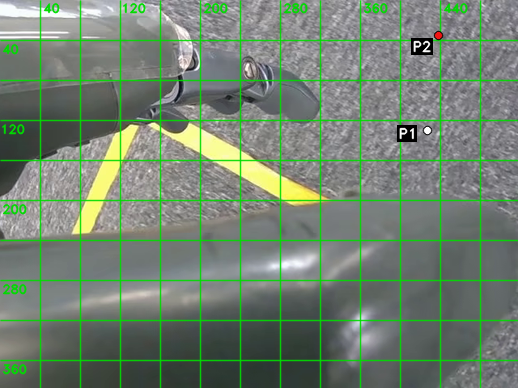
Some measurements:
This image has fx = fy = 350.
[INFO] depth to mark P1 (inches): 8.8
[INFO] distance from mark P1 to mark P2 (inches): 2.2
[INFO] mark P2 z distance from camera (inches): 8.5
